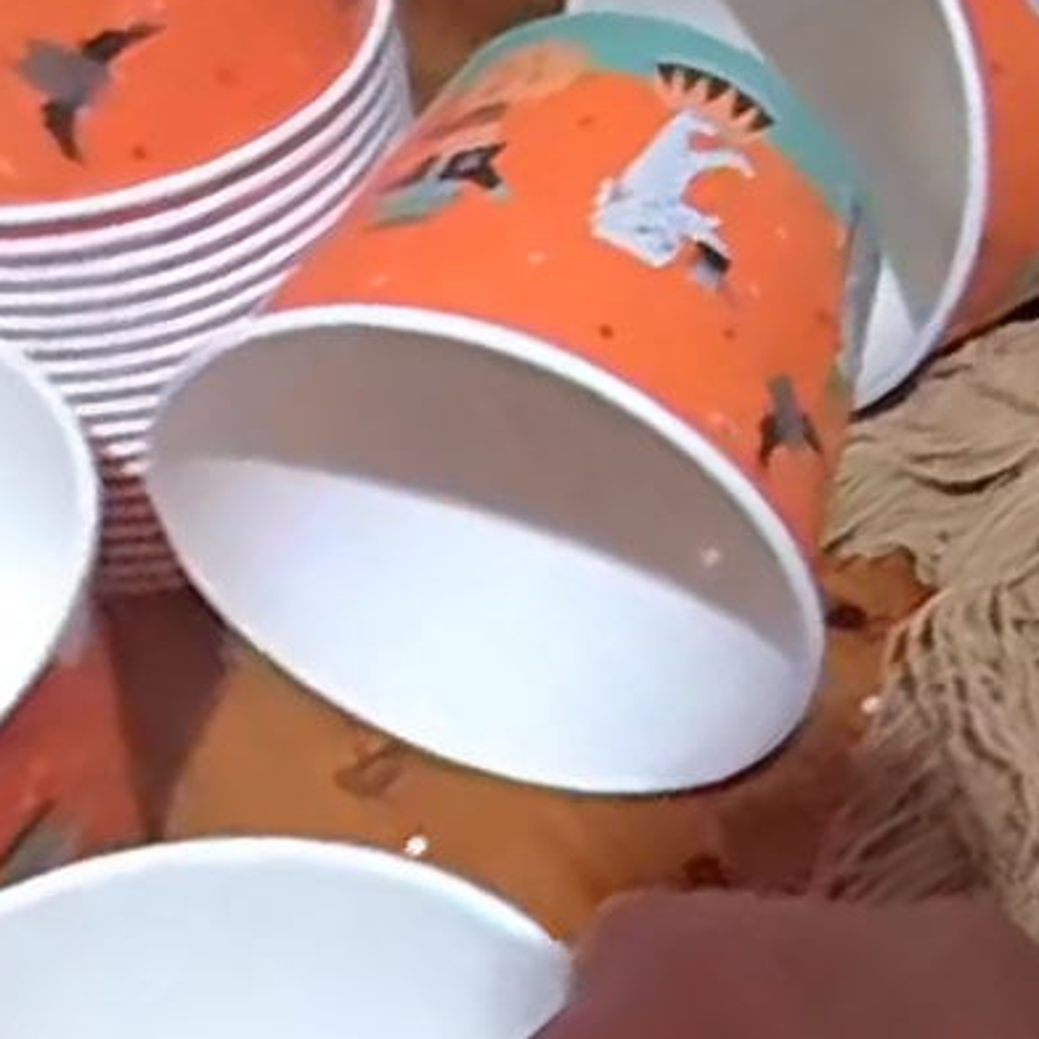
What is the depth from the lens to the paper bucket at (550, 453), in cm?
48.5
